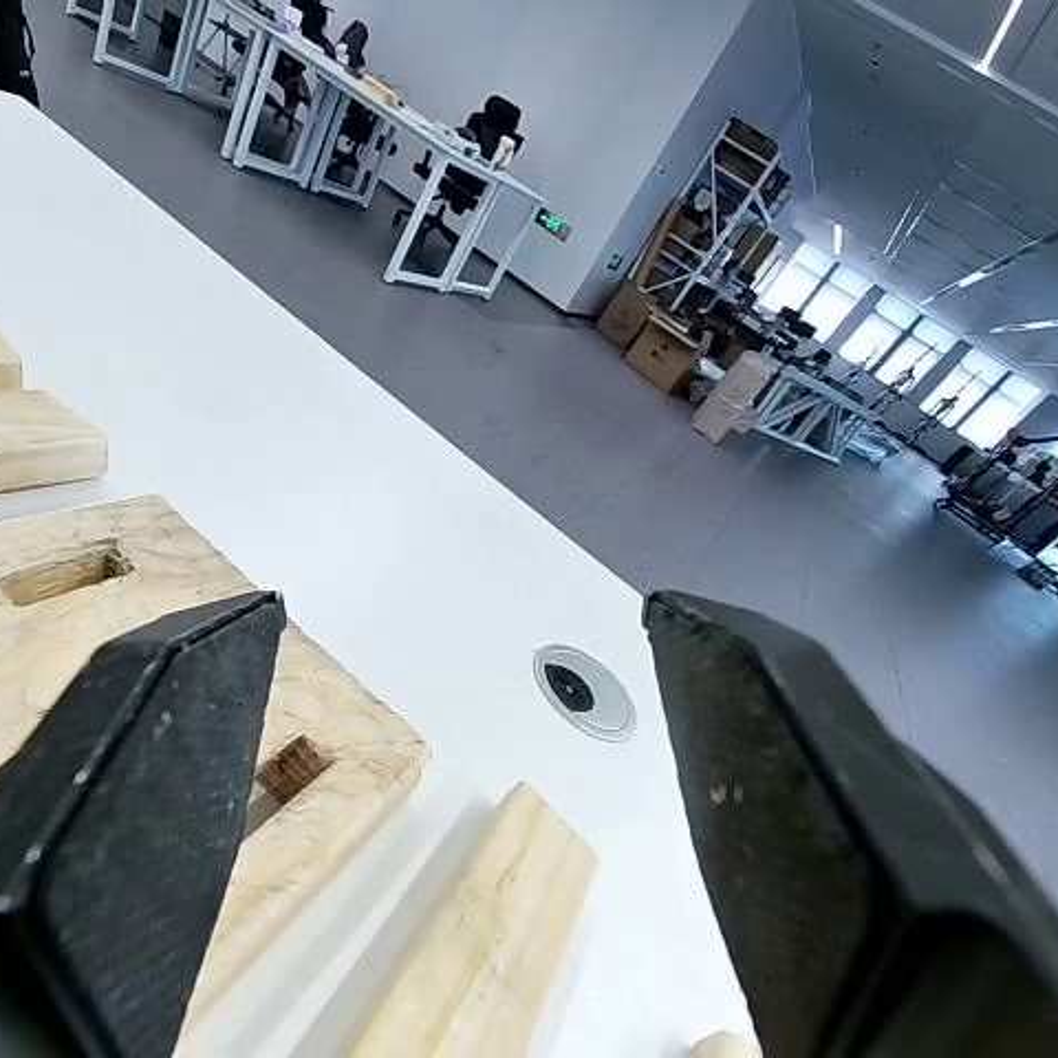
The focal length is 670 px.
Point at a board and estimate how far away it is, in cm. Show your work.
Pixel: (470, 986)
Edge pixels: (430, 915), (550, 985)
Size in the image = √((550 − 430)² + (985 − 915)²) = 139 px
True size ≈ 3.6 cm
Depth = focal length × true size / size in the image = 670 × 3.6 / 139 = 17.4 cm
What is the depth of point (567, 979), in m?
0.21
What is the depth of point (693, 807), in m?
0.08
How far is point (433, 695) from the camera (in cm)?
27.1
